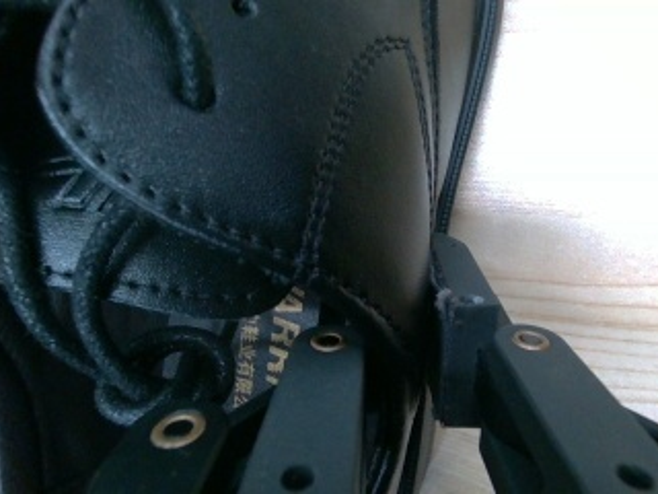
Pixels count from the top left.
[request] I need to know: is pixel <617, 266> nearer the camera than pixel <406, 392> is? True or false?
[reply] False
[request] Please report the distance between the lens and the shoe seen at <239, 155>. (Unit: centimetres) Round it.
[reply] 6 centimetres
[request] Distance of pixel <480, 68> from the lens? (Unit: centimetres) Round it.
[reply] 13 centimetres
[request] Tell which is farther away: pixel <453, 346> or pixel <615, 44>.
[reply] Pixel <615, 44>
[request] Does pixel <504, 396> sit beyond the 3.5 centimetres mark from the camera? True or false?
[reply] True
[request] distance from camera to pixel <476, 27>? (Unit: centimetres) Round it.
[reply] 13 centimetres
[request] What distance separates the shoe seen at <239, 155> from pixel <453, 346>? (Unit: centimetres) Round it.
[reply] 5 centimetres
